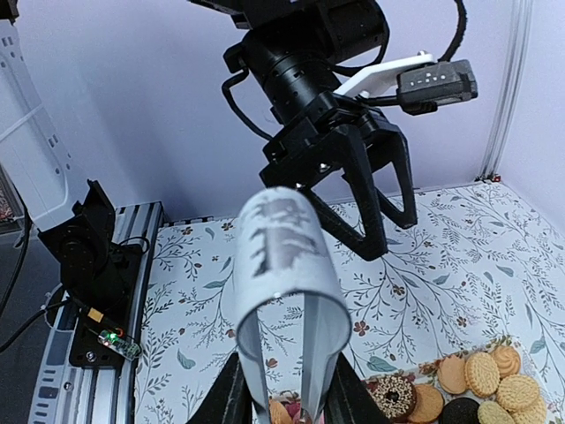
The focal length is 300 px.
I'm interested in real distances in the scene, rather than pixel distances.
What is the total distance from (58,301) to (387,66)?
0.464 metres

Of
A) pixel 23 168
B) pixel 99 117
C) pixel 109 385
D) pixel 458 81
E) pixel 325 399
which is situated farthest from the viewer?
pixel 99 117

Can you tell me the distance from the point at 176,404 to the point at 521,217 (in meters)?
0.617

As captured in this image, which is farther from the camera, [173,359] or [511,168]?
[511,168]

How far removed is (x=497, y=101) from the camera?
0.508m

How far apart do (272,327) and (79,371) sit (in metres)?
0.229

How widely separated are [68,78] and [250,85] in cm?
29.8

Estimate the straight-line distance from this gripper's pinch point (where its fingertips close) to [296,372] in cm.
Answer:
20.5

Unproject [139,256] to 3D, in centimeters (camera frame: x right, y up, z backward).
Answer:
(-20.5, -6.5, -39.1)

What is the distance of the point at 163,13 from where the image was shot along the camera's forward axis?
34.1cm

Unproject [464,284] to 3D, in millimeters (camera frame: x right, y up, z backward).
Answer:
(240, -99, -341)

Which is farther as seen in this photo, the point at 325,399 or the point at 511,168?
the point at 511,168

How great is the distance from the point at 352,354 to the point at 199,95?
40.7cm

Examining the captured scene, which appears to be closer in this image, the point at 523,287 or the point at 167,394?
the point at 167,394

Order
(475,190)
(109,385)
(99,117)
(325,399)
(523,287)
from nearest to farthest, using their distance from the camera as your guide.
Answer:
(325,399) → (109,385) → (523,287) → (99,117) → (475,190)

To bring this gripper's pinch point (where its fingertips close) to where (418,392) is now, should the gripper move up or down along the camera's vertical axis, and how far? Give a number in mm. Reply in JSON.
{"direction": "down", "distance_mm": 119}

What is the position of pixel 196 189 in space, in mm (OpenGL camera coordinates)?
(-154, 37, -518)

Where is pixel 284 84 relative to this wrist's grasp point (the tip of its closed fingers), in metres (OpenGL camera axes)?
(0.000, 0.145, -0.115)

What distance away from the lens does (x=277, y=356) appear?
0.928ft

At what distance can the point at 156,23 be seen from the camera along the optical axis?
13.68 inches

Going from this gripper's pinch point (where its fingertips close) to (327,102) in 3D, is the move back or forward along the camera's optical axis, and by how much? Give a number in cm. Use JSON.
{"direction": "forward", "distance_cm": 7.6}

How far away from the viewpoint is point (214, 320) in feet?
1.048

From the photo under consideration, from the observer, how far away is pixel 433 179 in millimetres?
599

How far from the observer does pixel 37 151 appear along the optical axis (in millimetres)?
194

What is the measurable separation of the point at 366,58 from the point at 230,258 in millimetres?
358

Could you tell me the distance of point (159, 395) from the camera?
0.241 metres

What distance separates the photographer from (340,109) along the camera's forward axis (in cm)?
18.1
